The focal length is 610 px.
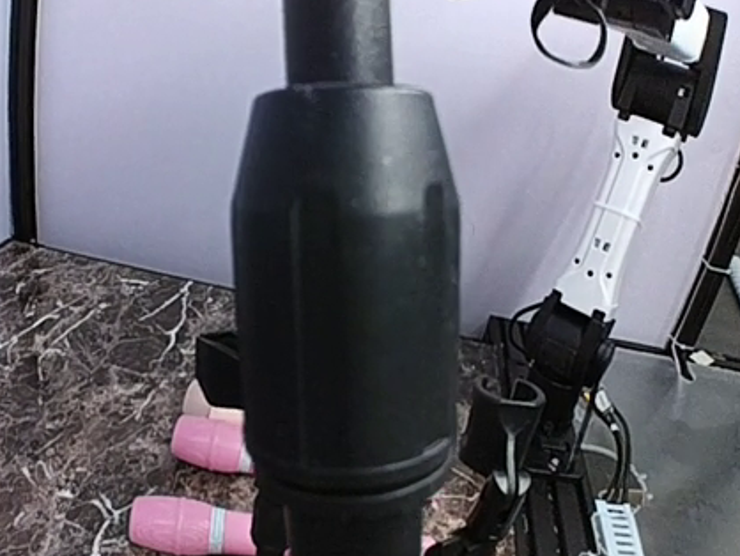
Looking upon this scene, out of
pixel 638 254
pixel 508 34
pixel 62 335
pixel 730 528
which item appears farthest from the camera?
pixel 638 254

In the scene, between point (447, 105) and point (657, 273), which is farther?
point (657, 273)

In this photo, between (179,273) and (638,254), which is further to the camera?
(179,273)

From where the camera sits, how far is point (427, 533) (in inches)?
18.89

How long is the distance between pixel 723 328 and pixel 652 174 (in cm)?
286.8

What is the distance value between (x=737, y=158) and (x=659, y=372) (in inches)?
12.32

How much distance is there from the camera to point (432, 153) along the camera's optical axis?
0.186 ft

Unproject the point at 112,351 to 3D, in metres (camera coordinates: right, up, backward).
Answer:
(-0.280, -0.080, -0.619)

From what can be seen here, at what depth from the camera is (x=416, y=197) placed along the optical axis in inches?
2.15

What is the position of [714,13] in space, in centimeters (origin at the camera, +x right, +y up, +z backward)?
(30.9, 23.4, -44.8)

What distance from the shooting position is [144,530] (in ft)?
1.293

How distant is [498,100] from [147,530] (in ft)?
2.002

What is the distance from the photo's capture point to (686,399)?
2.386 ft

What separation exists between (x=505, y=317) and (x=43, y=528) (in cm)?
64.7

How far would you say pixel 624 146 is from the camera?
1.717 feet

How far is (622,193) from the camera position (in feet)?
1.744

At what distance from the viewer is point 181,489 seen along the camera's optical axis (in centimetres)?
47.2

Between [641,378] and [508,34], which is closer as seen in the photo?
[508,34]

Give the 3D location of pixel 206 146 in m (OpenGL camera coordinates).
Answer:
(-0.220, 0.178, -0.786)

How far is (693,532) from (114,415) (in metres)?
0.579

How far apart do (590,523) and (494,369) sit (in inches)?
9.89

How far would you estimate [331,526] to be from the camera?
0.060 meters

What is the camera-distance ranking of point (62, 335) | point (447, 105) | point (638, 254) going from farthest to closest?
point (638, 254), point (447, 105), point (62, 335)
